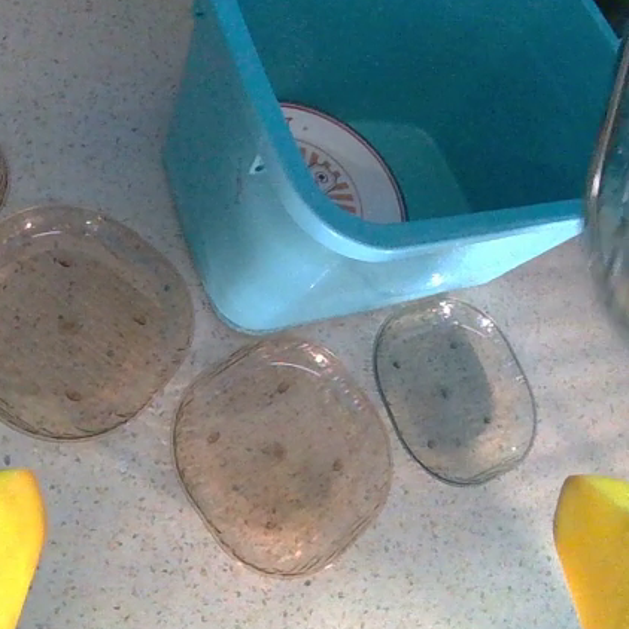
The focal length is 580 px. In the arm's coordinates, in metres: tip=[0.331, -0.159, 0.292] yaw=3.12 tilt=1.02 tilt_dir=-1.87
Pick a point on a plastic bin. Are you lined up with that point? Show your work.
Plastic bin: at (261, 234)
Going straight down, the gripper lands at: (87, 569)
Offset right in the picture: about 0.050 m
Offset up in the picture: about 0.161 m
Picture right, in the arm's axes = (cos(yaw), sin(yaw)) = (cos(3.12), sin(3.12)) = (-1.000, 0.022)
Picture up, in the arm's axes = (-sin(yaw), cos(yaw)) = (-0.022, -1.000)
Move = offset right * picture right + offset up * picture up = 0.050 * (-1.000, 0.022) + 0.161 * (-0.022, -1.000) = (-0.054, -0.160) m
Goal = tip + move = (0.331, -0.159) + (-0.054, -0.160) = (0.277, -0.319) m
Distance to move = sqrt((-0.054)^2 + (-0.160)^2) = 0.169 m
Lined up (within 0.02 m)? 0.169 >= 0.02, so no
